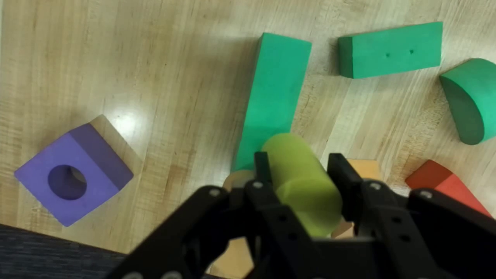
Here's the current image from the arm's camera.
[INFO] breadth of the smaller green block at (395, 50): 1.5 in
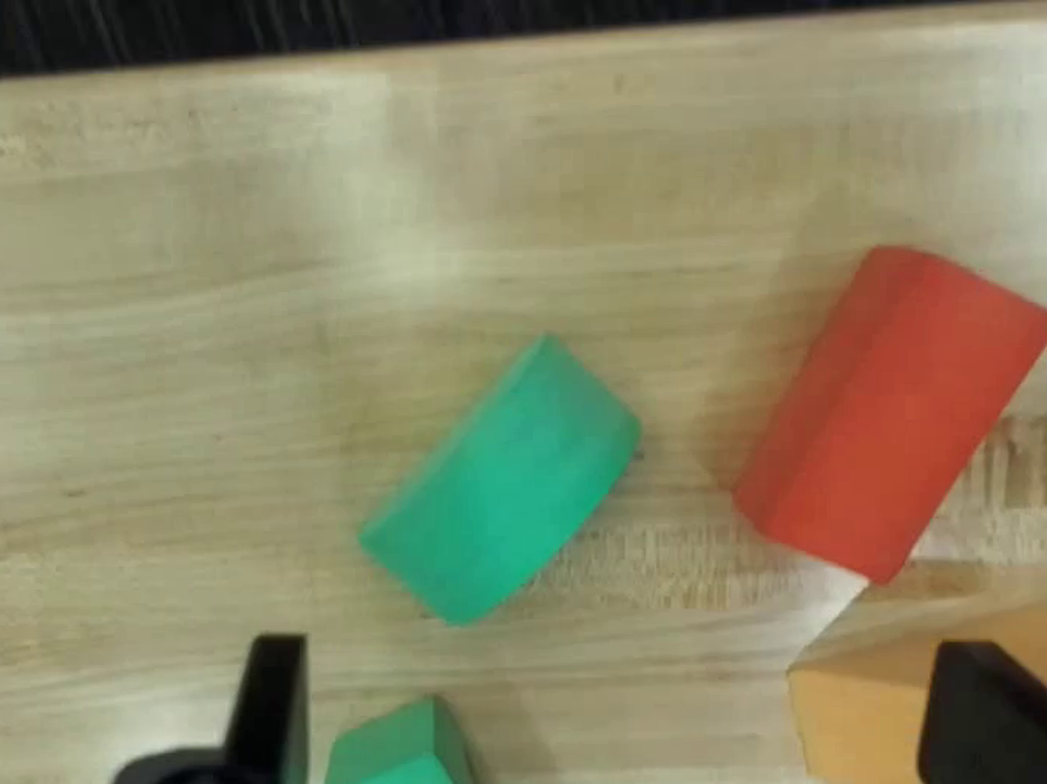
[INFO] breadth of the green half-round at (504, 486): 1.6 in
